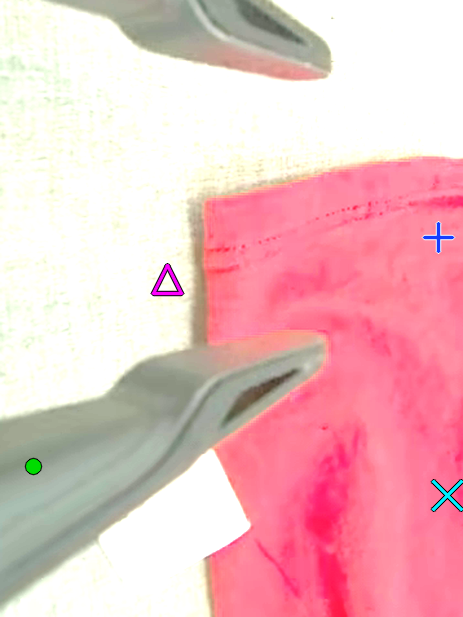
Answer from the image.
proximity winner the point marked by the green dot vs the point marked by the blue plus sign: the point marked by the green dot
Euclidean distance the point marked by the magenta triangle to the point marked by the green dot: 95 millimetres
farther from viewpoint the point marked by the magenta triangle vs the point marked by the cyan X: the point marked by the cyan X
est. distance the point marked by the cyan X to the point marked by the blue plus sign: 81 millimetres
